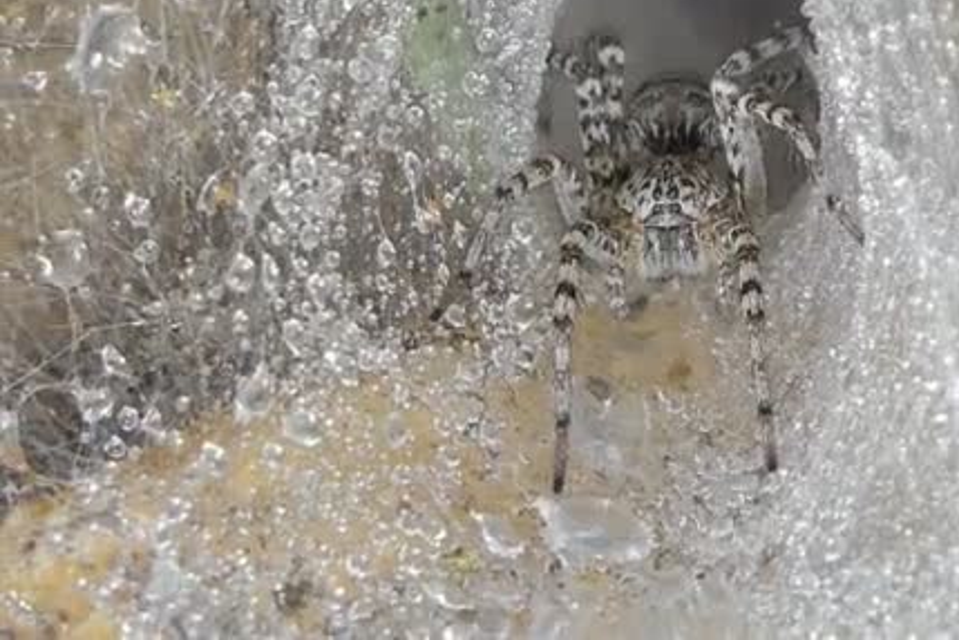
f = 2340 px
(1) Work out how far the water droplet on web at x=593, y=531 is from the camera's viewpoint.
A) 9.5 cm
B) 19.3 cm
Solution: A)
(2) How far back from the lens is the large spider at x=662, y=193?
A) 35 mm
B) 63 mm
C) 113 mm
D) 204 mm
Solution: C)
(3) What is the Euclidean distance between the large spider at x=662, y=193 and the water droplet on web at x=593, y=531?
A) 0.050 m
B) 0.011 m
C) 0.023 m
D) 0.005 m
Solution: C)
